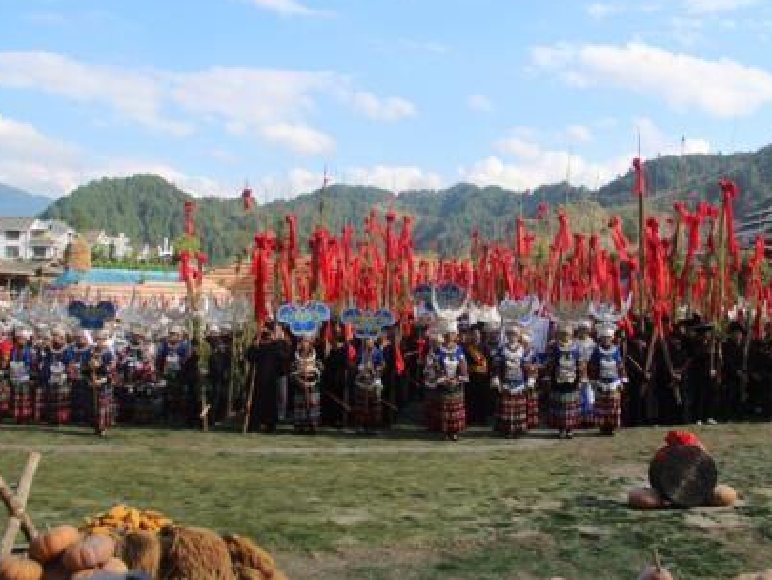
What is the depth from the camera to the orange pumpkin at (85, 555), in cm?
585.5
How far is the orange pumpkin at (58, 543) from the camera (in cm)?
592.6
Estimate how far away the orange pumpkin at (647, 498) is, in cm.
894.5
